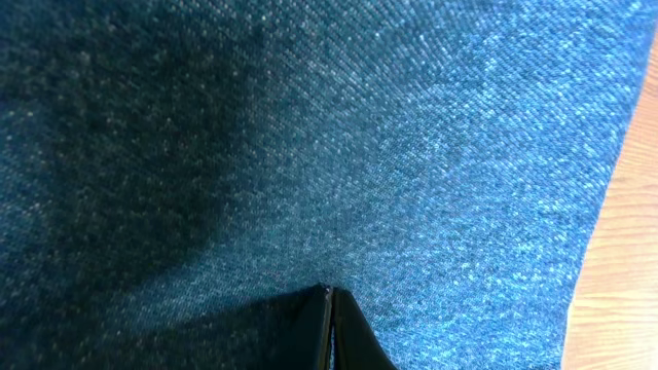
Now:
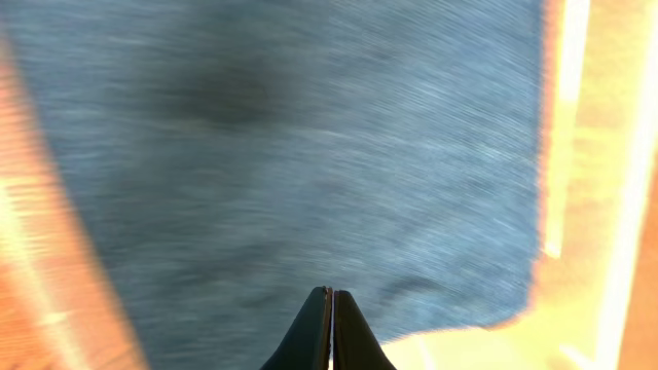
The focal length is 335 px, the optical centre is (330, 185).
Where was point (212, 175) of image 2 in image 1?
out of view
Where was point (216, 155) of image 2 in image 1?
out of view
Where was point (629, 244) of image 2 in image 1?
out of view
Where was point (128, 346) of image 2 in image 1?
out of view
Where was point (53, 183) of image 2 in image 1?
out of view
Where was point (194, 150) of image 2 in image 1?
out of view
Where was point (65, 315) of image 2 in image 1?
out of view
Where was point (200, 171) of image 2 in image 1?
out of view
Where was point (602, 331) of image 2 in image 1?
out of view
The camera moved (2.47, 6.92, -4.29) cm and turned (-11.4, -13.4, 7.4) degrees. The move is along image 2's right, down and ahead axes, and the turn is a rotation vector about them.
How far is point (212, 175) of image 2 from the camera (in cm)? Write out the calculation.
Match in image 1: out of view, so can't triangulate
Depth ≈ 14.0 cm
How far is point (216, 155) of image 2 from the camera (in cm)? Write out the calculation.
Match in image 1: out of view, so can't triangulate
Depth ≈ 13.8 cm
